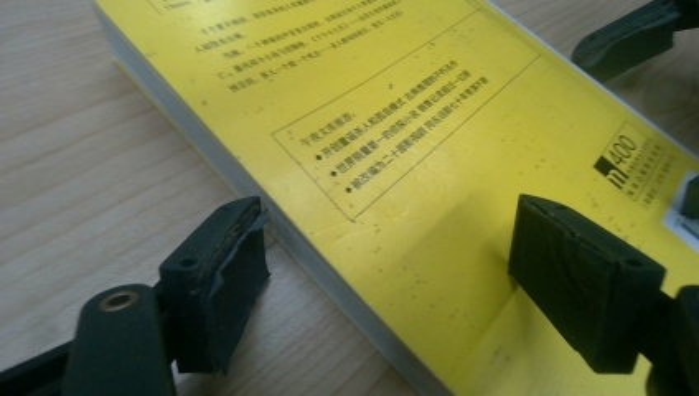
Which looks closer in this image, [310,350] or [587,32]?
[310,350]

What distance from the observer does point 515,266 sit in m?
0.088

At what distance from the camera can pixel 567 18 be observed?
0.659ft

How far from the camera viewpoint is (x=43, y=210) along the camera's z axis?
101 mm

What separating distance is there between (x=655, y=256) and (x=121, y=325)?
0.132 m

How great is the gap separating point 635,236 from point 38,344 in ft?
0.537

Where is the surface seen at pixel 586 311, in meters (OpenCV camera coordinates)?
(0.045, 0.021, 0.067)

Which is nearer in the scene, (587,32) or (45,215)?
(45,215)

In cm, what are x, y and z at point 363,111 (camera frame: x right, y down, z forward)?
(0.4, -2.5, 10.3)

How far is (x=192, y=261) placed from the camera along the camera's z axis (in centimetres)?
6.3

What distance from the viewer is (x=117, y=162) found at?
112 millimetres

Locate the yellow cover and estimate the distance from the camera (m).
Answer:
(429,165), 0.099 m

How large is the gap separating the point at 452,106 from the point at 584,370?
79mm

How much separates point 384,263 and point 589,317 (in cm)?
4.2

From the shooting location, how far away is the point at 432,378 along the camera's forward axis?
0.083 m

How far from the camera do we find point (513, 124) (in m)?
0.118

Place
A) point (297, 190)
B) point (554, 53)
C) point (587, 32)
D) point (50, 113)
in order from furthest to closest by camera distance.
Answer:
1. point (587, 32)
2. point (554, 53)
3. point (50, 113)
4. point (297, 190)

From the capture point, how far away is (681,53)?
0.211 m
